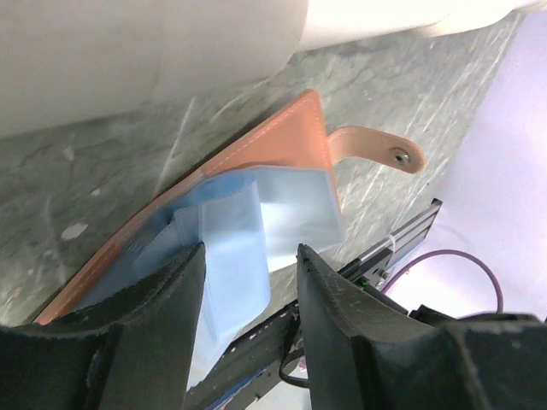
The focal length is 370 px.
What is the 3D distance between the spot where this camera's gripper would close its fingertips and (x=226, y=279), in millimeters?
30

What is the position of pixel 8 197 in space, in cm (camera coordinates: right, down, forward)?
(-7.5, -0.2, 10.2)

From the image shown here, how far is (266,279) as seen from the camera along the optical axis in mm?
184

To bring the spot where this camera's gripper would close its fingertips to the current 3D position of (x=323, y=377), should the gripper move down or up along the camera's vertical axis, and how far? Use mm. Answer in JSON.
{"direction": "down", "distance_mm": 24}

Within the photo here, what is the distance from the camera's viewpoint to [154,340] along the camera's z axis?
0.086m

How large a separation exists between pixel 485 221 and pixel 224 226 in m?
0.531

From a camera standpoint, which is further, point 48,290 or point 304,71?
point 304,71

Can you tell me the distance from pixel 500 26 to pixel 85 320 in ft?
1.491

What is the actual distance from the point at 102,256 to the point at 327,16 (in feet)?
0.363

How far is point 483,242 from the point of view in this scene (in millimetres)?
570

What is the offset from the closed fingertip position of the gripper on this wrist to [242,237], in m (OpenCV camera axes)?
(-0.004, -0.004, 0.013)

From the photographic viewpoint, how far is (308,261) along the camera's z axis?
0.122 metres

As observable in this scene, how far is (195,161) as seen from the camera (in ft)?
0.491

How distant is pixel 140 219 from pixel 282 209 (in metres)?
0.065

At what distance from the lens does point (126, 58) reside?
0.149 feet

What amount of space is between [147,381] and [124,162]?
2.87 inches

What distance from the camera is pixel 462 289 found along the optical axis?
611mm

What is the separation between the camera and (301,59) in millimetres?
168

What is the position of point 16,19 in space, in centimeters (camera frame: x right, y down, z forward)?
(-2.5, -1.8, 3.5)

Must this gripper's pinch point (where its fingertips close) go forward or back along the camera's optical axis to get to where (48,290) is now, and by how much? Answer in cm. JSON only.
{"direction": "back", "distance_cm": 2.2}

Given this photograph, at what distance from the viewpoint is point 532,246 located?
0.526 metres

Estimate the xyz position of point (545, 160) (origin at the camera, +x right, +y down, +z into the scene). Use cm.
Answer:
(36.0, -5.9, 49.2)

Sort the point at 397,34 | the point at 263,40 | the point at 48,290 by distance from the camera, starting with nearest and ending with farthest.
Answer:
the point at 263,40, the point at 48,290, the point at 397,34

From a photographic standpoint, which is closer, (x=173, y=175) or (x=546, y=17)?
(x=173, y=175)

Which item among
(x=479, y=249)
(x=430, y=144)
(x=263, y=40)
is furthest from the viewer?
(x=479, y=249)

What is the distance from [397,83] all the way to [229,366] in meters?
0.240

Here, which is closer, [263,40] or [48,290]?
[263,40]
